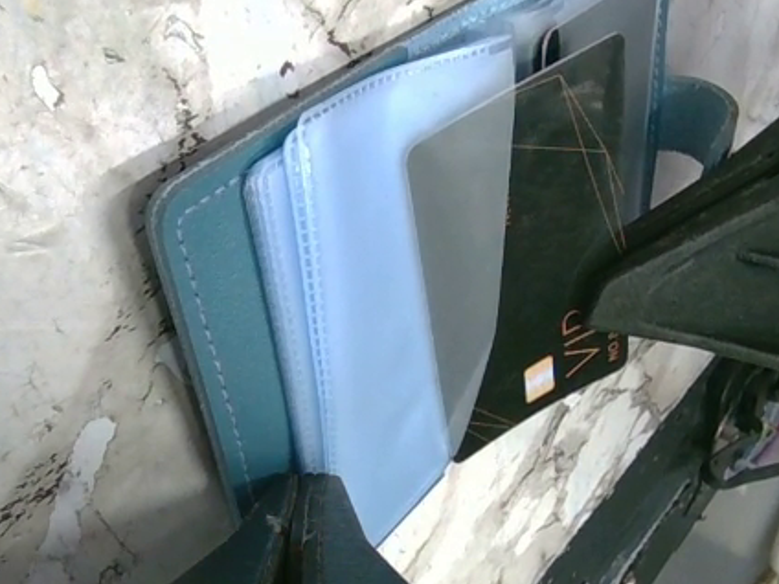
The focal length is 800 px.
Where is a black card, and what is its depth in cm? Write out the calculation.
Position in the image: (552, 355)
Endpoints: (539, 410), (601, 40)
Size in pixels = √((601 - 539)² + (410 - 40)²) = 375 px
Actual size ≈ 8.6 cm
Depth = focal length × actual size / size in pixels = 800 × 8.6 / 375 = 18.3 cm
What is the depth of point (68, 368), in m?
0.11
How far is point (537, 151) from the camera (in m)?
0.16
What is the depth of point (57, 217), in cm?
10.0
